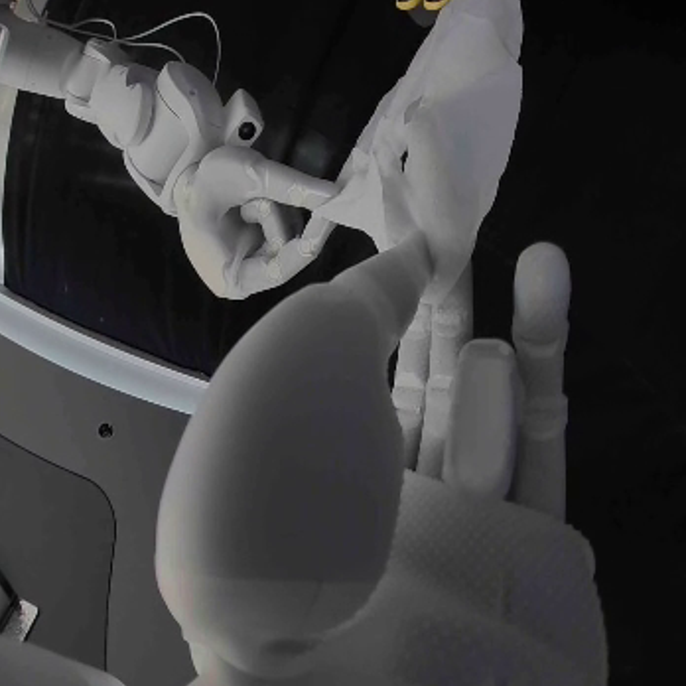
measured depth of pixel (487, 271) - 60.1 centimeters
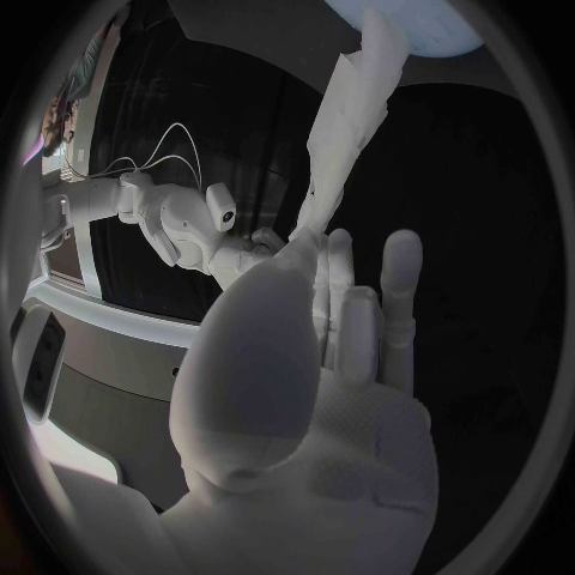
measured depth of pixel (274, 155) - 92.7 centimeters
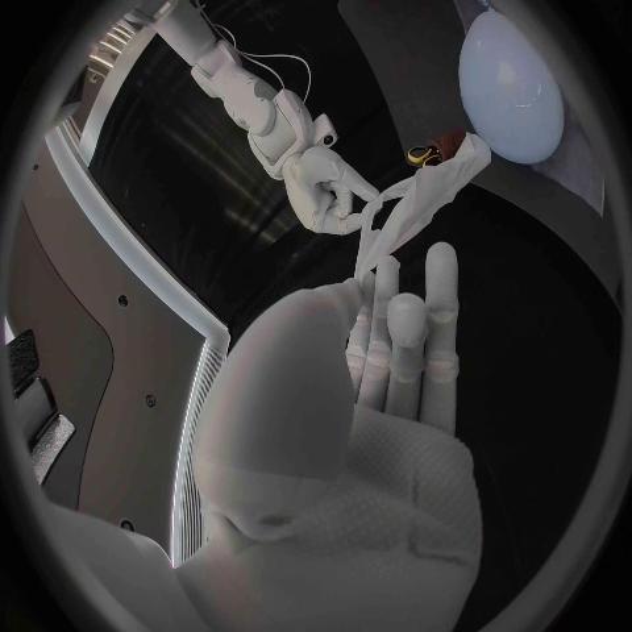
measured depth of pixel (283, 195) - 105.7 centimeters
